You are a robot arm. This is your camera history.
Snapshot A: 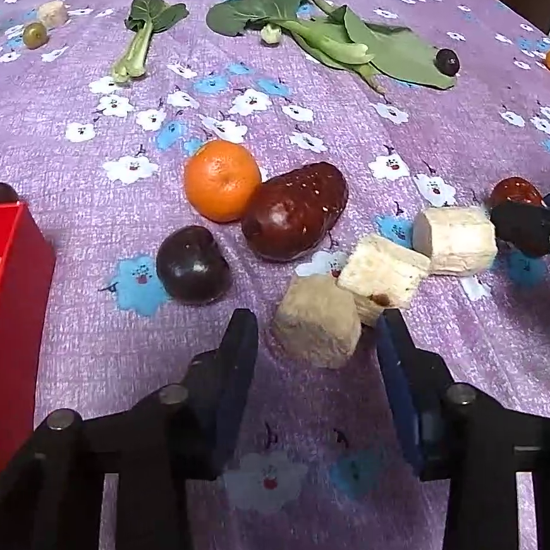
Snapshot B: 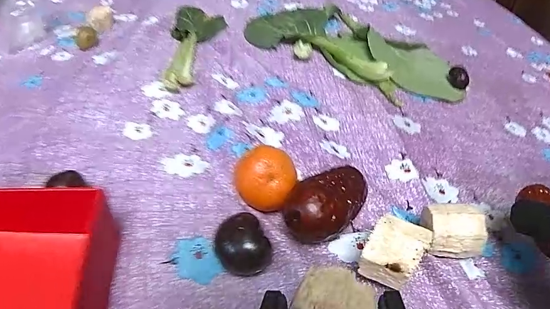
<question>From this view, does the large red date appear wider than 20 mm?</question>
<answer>Yep.</answer>
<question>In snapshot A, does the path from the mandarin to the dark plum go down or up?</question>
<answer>down</answer>
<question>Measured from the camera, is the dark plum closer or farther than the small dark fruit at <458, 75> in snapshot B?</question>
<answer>closer</answer>
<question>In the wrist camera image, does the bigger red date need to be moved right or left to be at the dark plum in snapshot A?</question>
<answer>left</answer>
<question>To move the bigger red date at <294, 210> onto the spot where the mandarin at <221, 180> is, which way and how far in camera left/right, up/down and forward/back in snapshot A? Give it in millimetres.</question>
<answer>left by 29 / up by 12 / forward by 6</answer>
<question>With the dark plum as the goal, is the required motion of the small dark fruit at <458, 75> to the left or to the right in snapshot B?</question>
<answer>left</answer>
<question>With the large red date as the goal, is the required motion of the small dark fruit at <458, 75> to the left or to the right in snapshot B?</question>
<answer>left</answer>
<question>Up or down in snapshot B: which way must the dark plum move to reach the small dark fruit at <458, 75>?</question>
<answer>up</answer>
